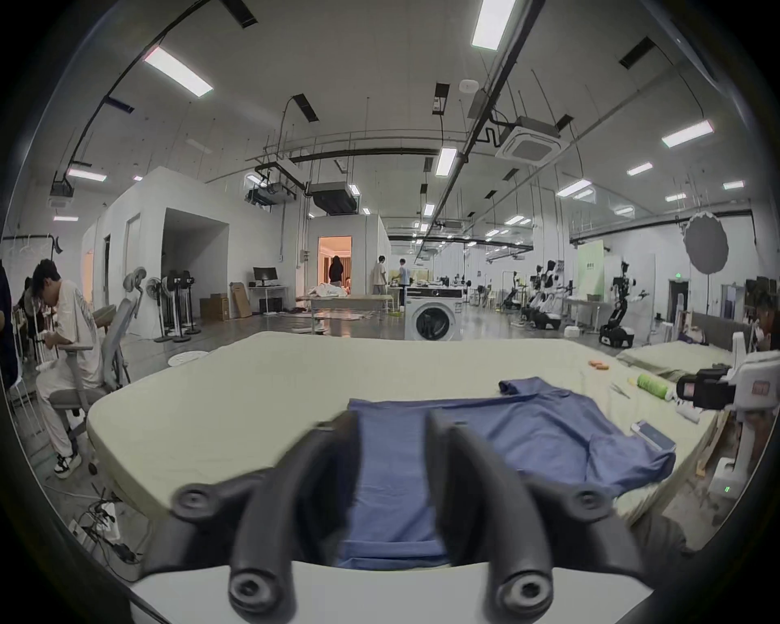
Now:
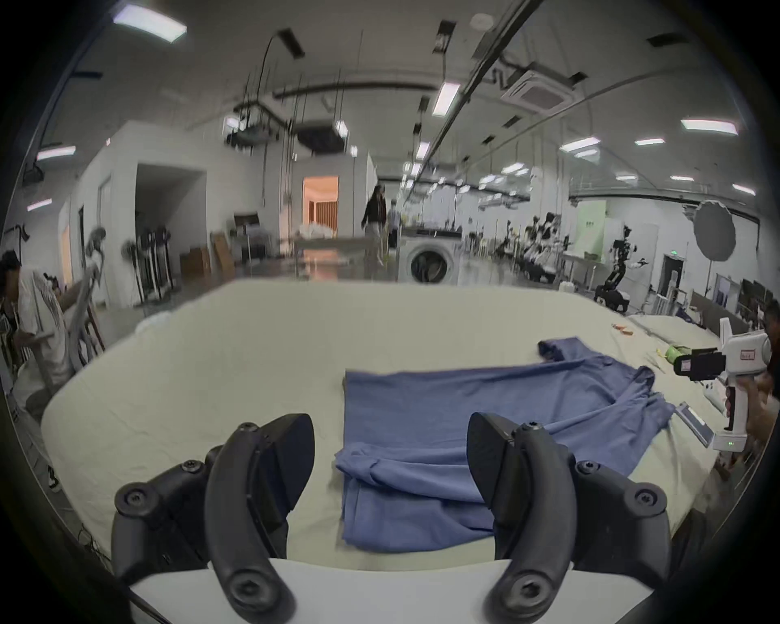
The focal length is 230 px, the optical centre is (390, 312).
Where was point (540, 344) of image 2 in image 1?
[500, 383]
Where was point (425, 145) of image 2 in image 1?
[432, 204]
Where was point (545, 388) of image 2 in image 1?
[494, 413]
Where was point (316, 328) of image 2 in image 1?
[330, 373]
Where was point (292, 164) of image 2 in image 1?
[308, 222]
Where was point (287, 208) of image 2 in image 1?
[303, 264]
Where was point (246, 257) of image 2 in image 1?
[264, 308]
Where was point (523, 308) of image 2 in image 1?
[502, 356]
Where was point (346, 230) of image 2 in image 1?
[359, 287]
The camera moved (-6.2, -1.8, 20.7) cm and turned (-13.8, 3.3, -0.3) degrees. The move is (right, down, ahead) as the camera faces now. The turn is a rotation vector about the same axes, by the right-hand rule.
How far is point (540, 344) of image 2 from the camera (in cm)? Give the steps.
Match in image 1: (500, 383)
Lens distortion: too large to triangulate
Depth by eye: about 47.6 cm
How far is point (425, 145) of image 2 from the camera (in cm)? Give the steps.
Match in image 1: (432, 204)
Lens distortion: too large to triangulate
Depth by eye: about 603.2 cm
